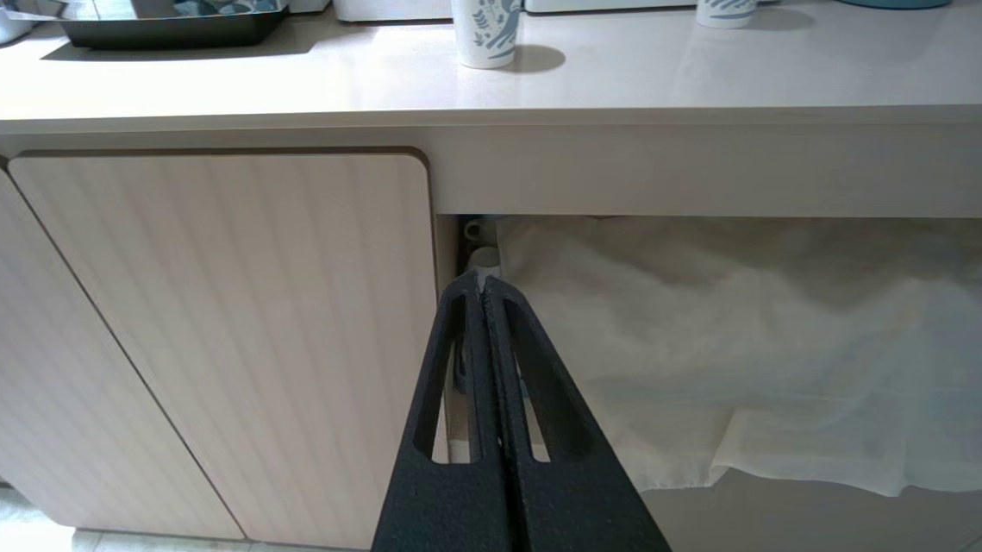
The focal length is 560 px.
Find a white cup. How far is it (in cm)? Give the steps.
Location: (484, 44)
Edges: (455, 34), (516, 34)
Size in the image = 516 - 455 = 61 px
Physical size: about 5.4 cm
Distance = focal length * physical size / size in the image = 560 * 5.4 / 61 = 49.6 cm
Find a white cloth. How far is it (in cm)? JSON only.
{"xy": [766, 339], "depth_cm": 73.3}
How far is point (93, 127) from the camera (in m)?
0.50
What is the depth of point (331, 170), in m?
0.50
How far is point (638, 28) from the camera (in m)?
0.58
